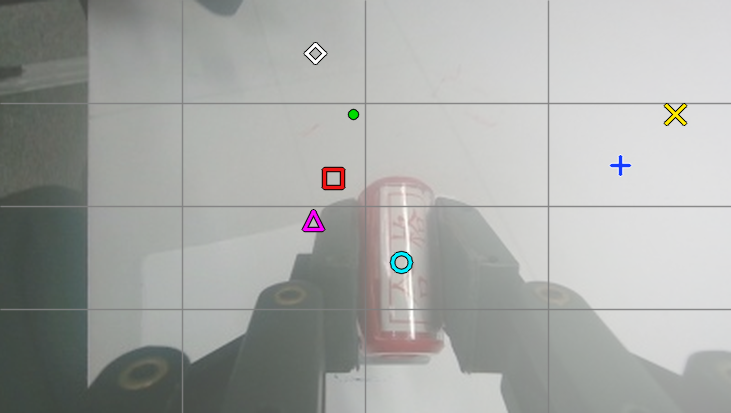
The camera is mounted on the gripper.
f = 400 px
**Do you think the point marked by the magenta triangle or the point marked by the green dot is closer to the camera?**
point marked by the magenta triangle

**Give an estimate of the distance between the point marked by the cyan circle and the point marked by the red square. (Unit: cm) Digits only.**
12.6

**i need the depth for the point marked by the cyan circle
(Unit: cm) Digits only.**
9.2

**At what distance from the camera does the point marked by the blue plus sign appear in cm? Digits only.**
23.2

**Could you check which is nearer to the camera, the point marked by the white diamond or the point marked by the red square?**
point marked by the red square

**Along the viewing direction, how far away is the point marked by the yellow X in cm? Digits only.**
25.7

